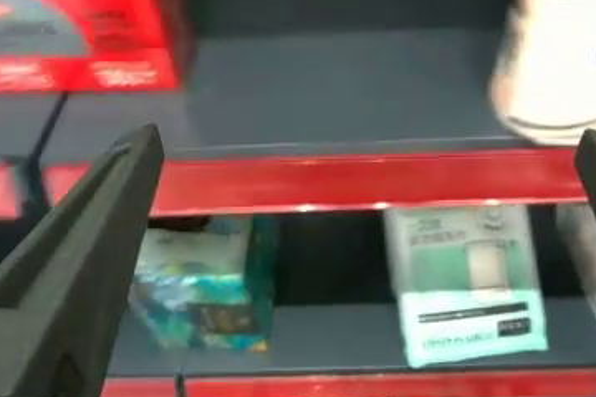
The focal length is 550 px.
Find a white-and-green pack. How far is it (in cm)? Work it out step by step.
Location: (459, 248)
Edges: (396, 289), (534, 271)
Apparent size = √((534 - 396)² + (289 - 271)²) = 139 px
Physical size ≈ 17.1 cm
Depth = focal length × physical size / apparent size = 550 × 17.1 / 139 = 67.7 cm
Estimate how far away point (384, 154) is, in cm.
36.3
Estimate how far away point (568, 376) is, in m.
0.664
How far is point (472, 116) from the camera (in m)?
0.381
